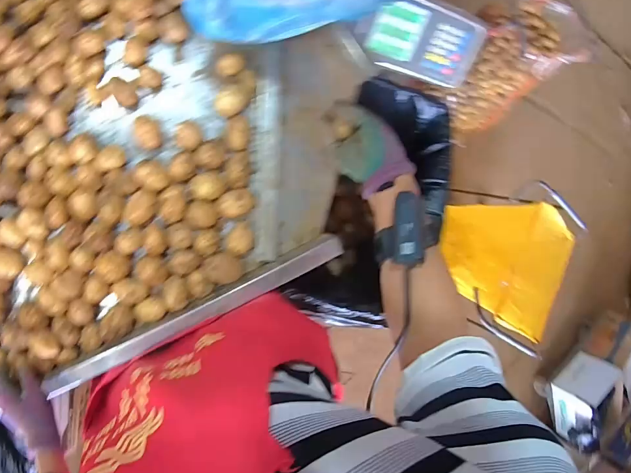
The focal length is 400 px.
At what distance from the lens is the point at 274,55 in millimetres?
532

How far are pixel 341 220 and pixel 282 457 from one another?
2.430 feet

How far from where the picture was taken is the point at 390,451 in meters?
0.211

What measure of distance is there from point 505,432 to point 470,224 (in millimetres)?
919

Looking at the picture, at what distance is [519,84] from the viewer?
3.155ft

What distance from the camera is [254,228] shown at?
54.8cm

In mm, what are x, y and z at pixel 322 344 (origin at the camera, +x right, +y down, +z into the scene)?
(11, 139, 507)

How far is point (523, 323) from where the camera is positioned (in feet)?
2.886

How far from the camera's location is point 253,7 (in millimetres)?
356

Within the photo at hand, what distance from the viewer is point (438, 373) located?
30.0 cm

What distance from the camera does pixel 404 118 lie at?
0.775m

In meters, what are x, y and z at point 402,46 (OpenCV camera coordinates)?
(0.161, -0.330, 0.642)

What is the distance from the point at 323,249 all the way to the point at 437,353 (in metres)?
0.269

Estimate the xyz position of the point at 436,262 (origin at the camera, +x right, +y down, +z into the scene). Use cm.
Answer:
(12.9, 2.7, 41.4)

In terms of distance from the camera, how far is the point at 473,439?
8.05 inches
